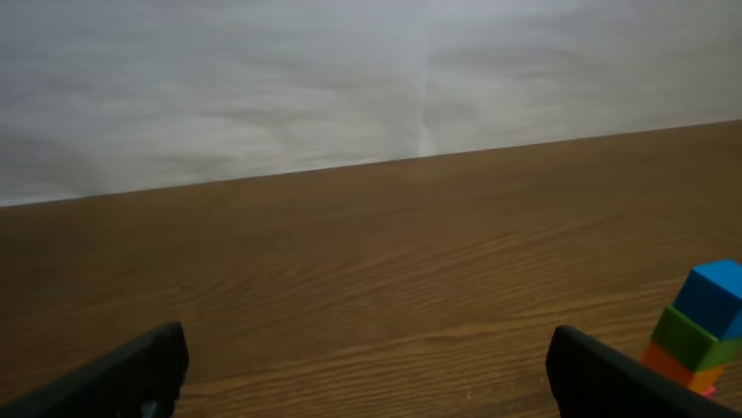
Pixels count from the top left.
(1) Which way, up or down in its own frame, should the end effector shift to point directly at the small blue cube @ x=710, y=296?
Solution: Go down.
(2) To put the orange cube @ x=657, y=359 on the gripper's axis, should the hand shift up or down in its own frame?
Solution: The gripper should go down.
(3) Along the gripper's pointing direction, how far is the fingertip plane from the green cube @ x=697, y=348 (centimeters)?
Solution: Roughly 9.2 cm.
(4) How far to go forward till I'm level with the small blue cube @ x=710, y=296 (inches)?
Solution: 4.0 in.
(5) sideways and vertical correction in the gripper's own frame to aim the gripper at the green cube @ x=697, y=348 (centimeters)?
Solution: Move 18.0 cm to the right and 8.7 cm down.
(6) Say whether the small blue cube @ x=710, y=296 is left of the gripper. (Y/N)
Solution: N
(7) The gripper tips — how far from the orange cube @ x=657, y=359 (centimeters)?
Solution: I estimate 23.4 cm.
